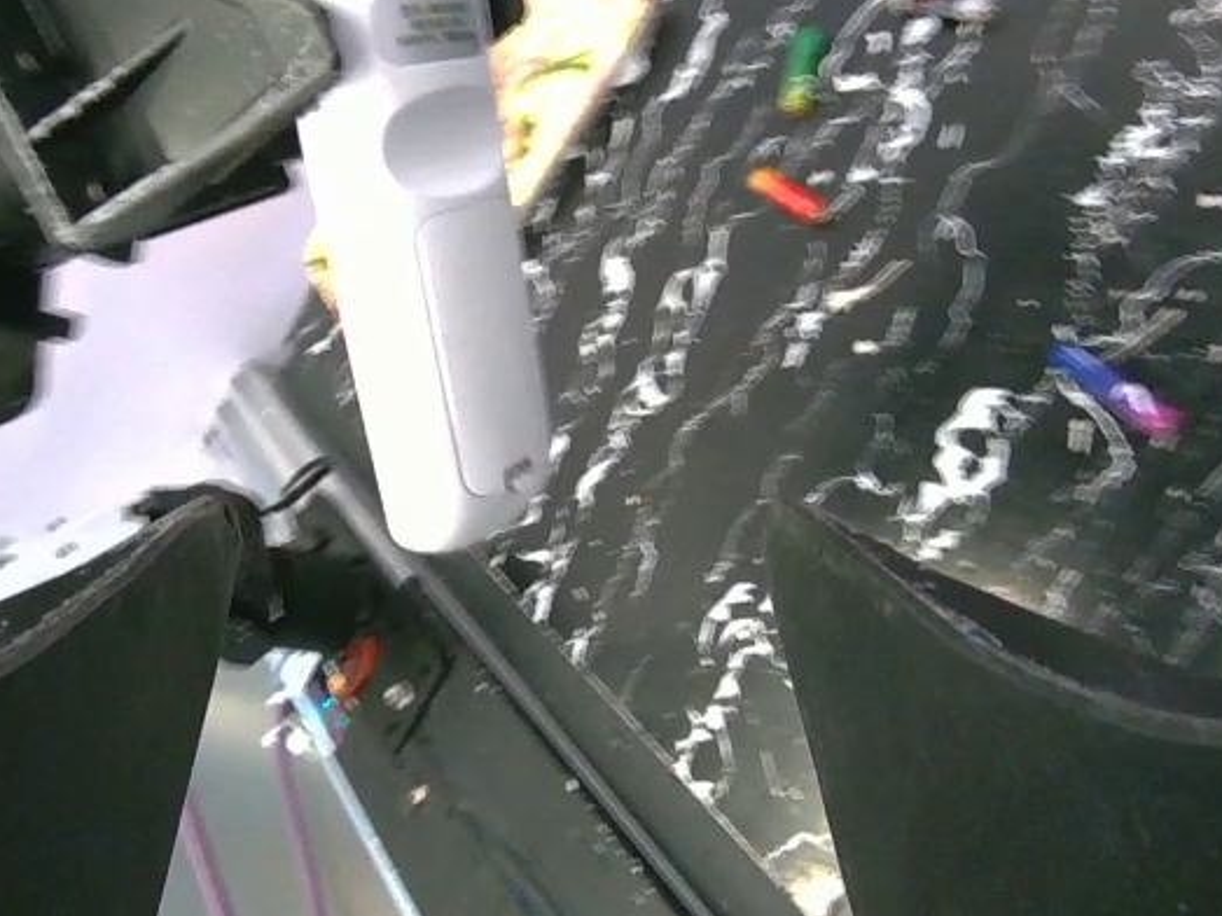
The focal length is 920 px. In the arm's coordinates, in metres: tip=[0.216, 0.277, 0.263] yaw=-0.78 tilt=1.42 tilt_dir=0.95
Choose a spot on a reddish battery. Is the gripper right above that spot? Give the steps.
Reddish battery: pixel (767, 181)
Where the gripper would land: (1048, 695)
Gap right in the image ≈ -0.057 m
Gap up in the image ≈ 0.242 m
Image right, in the arm's axes = (cos(yaw), sin(yaw)) = (cos(-0.78), sin(-0.78)) = (0.711, -0.703)
Image up, in the arm's axes = (-sin(yaw), cos(yaw)) = (0.703, 0.711)
Move = gap right * image right + gap up * image up = -0.057 * (0.711, -0.703) + 0.242 * (0.703, 0.711) = (0.130, 0.212) m
Target = tip + move = (0.216, 0.277) + (0.130, 0.212) = (0.346, 0.489) m
Length of the move = sqrt(0.130^2 + 0.212^2) = 0.249 m
Lined up (within 0.02 m)? 0.249 >= 0.02, so no
